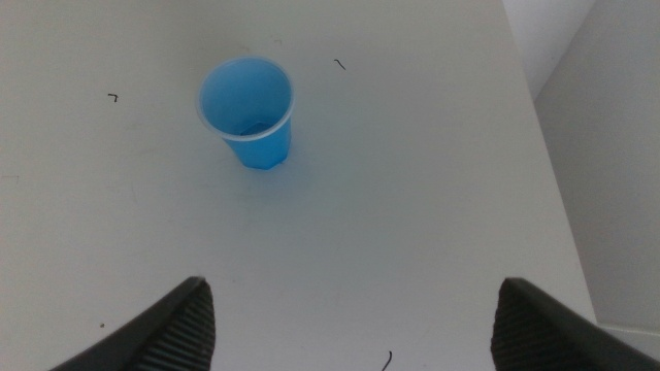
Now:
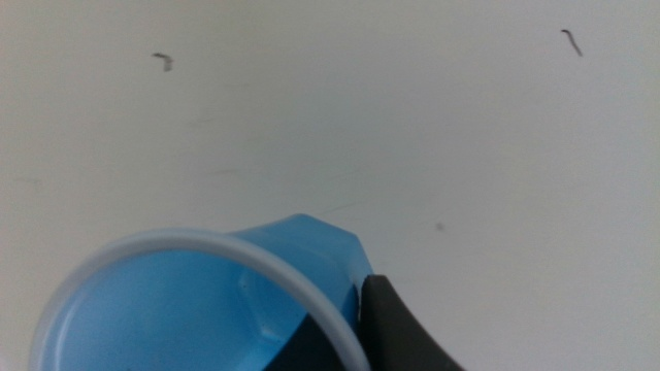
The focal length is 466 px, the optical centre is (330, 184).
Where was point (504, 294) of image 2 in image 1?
[324, 202]
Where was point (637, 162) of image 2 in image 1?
[384, 121]
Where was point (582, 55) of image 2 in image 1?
[345, 74]
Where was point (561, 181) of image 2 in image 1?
[346, 136]
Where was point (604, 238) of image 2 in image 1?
[374, 162]
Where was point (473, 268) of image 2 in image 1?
[304, 191]
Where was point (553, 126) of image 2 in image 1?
[336, 109]
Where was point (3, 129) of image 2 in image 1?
out of view
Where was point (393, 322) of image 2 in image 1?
on the gripper
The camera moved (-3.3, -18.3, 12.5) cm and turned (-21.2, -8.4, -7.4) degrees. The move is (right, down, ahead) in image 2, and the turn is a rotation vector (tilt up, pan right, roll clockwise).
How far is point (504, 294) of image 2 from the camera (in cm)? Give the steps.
Match in image 1: (324, 202)
Lens distortion: small
Without the rotation = (324, 202) rotated by (21.2, 8.4, 7.4) degrees = (404, 27)
Parallax in y = 27 − 294 = -267 px
Pixels from centre = 27 − 184 = -157 px
Depth = (focal length × move down − pixels from centre × move ahead) / parallax = (466 × (-18.3) − (-157) × 12.5) / (-267) = (-8527.8 − (-1962.5)) / (-267) = -6565.3 / (-267) = 24.6 cm
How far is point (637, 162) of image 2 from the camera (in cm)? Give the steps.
Match in image 1: (384, 121)
Lens distortion: small
Without the rotation = (384, 121) rotated by (21.2, 8.4, 7.4) degrees = (489, -64)
Parallax in y = -64 − 162 = -226 px
Pixels from centre = -64 − 184 = -248 px
Depth = (focal length × move down − pixels from centre × move ahead) / parallax = (466 × (-18.3) − (-248) × 12.5) / (-226) = (-8527.8 − (-3100)) / (-226) = -5427.8 / (-226) = 24.0 cm
